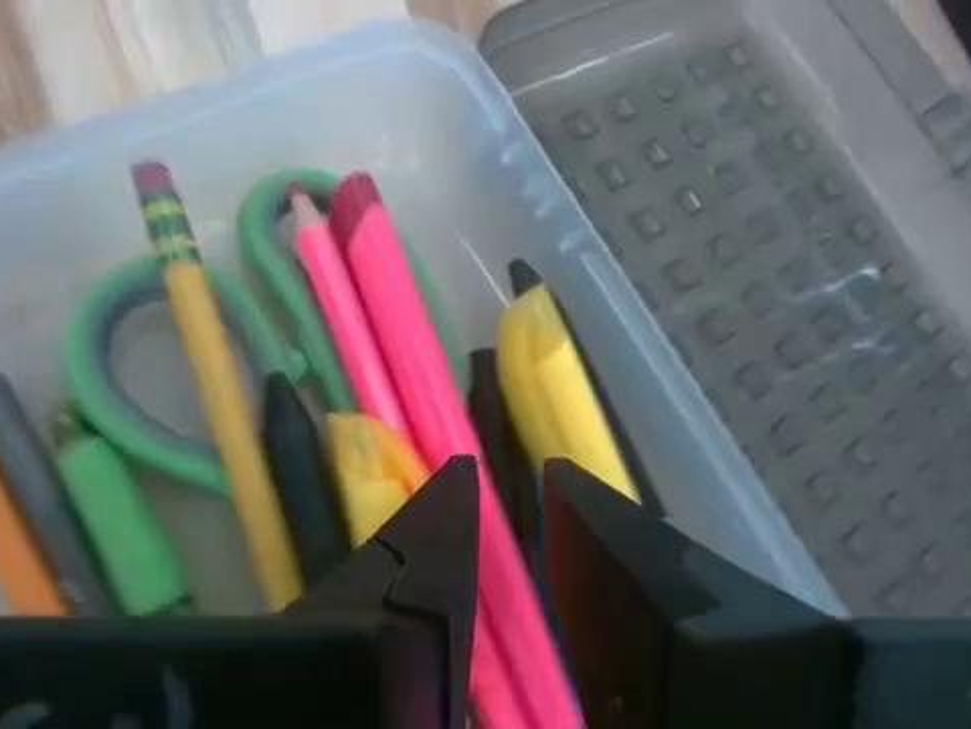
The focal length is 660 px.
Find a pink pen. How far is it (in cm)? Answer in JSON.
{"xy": [318, 252], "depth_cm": 12.9}
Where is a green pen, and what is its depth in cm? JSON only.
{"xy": [138, 559], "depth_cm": 11.5}
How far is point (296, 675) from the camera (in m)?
0.04
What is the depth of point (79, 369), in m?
0.12
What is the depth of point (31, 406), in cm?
12.4
